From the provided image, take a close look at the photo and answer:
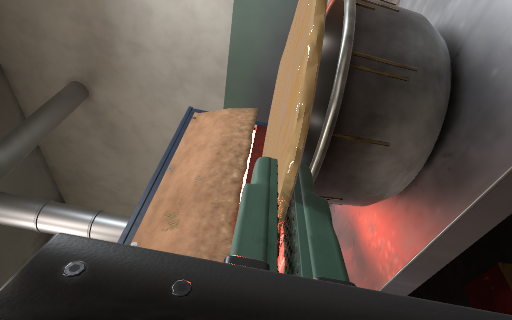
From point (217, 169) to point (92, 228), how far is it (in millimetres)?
774

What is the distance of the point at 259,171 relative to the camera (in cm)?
13.2

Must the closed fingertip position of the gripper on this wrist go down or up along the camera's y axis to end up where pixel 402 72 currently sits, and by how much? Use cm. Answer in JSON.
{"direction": "up", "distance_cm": 6.4}

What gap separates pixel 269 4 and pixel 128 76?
1107 mm

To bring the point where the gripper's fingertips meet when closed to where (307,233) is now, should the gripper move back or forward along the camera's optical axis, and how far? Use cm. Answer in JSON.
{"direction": "back", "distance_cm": 5.3}

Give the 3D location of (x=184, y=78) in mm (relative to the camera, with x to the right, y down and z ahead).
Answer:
(-498, -568, 2041)

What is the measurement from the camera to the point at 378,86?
184mm

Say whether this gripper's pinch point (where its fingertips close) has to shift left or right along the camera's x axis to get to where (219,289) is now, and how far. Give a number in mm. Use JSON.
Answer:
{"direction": "left", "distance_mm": 20}

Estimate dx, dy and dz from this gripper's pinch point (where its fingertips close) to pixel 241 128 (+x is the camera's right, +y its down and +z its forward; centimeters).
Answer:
(-7.2, -13.8, 105.1)

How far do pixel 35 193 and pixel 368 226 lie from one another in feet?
10.848

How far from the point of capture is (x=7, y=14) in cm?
187.9

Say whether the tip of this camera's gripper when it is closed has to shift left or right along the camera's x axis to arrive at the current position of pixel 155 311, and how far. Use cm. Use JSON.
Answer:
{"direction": "left", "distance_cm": 3.0}

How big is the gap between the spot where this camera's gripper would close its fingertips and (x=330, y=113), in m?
0.057

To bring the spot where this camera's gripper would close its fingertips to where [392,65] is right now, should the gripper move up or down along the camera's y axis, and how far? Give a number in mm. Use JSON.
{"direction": "up", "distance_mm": 68}

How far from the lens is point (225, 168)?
1022 mm

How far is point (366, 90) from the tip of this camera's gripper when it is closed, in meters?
0.083

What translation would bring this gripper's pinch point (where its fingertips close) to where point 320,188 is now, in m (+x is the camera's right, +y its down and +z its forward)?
(0.036, 0.013, 0.070)

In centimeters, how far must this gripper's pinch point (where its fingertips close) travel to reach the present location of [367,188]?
9.8

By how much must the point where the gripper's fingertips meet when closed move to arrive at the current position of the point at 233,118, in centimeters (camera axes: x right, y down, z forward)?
(-10.9, -18.7, 111.1)

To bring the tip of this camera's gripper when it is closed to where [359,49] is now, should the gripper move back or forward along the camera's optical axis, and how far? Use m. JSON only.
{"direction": "forward", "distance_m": 0.032}
